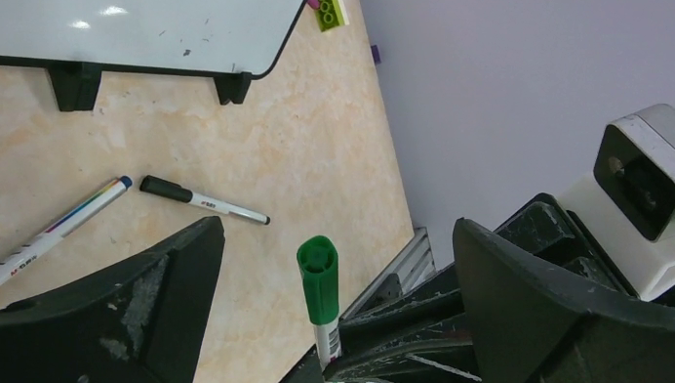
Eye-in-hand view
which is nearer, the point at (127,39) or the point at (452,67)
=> the point at (127,39)
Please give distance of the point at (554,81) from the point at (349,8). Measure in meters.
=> approx. 0.371 m
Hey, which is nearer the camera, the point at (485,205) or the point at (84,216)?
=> the point at (84,216)
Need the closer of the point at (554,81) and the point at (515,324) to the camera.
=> the point at (515,324)
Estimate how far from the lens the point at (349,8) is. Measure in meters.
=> approx. 0.710 m
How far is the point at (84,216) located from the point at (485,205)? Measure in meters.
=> approx. 0.703 m
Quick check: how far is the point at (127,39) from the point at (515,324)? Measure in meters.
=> approx. 0.276 m
